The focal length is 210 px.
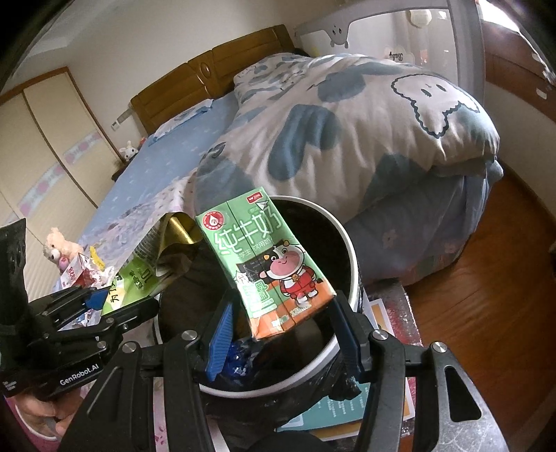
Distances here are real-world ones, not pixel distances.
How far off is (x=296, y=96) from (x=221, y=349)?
0.501 m

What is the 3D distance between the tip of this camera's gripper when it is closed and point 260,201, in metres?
0.062

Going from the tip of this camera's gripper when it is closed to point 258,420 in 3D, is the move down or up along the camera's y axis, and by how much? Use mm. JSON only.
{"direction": "down", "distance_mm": 90}

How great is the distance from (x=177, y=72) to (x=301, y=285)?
238.4cm

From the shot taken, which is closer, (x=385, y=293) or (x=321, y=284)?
(x=321, y=284)

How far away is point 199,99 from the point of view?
1.708 meters

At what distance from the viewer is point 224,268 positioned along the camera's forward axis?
114mm

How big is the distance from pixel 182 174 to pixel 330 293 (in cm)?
73.6

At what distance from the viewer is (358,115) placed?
247 millimetres

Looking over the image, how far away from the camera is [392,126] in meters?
0.229

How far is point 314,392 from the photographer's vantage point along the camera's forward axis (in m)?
0.113

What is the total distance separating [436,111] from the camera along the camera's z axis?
211 millimetres

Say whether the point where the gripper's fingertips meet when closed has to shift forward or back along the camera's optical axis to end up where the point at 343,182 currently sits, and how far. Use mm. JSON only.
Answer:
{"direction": "forward", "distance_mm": 134}

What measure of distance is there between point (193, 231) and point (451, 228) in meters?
0.525

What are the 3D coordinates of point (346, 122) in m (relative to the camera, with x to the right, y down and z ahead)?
(0.087, -0.157, 0.252)

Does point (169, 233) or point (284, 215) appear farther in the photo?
point (284, 215)

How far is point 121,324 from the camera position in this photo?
0.362 feet

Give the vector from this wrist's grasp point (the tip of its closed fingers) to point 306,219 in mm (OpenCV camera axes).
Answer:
(23, -56, 87)

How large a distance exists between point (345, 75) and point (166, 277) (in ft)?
1.513

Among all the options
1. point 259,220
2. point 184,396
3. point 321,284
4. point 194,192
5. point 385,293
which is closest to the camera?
point 184,396

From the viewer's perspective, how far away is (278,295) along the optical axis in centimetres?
10.5

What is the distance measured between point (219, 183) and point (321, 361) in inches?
11.29

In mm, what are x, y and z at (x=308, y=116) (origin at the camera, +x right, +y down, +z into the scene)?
(40, -191, 295)

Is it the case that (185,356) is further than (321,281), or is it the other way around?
(321,281)

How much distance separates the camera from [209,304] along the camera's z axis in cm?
24.3

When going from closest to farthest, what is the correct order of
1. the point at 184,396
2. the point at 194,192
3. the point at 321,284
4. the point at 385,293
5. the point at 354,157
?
the point at 184,396, the point at 321,284, the point at 354,157, the point at 194,192, the point at 385,293

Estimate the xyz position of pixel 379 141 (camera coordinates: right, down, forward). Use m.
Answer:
(0.125, -0.126, 0.237)
